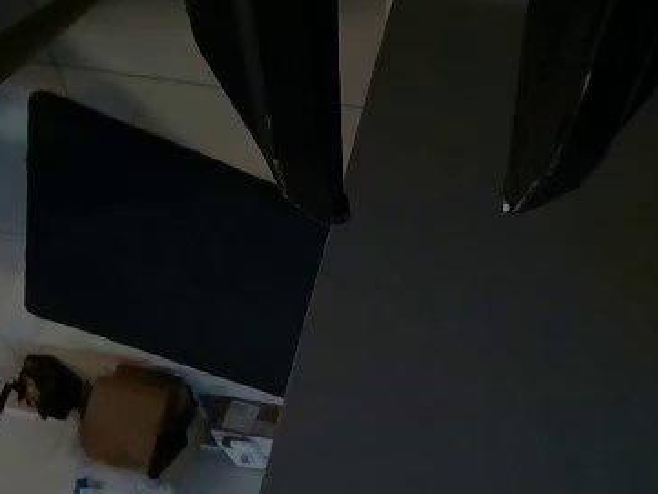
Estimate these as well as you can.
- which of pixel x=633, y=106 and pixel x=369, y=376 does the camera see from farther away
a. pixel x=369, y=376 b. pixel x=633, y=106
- a. pixel x=369, y=376
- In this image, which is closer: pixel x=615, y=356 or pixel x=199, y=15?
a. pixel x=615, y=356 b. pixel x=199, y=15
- b. pixel x=199, y=15
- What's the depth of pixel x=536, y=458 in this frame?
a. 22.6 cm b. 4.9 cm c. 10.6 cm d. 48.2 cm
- d. 48.2 cm
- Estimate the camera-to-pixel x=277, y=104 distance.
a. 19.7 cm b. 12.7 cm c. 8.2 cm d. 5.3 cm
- c. 8.2 cm
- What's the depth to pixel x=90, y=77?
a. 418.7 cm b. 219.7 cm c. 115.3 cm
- c. 115.3 cm
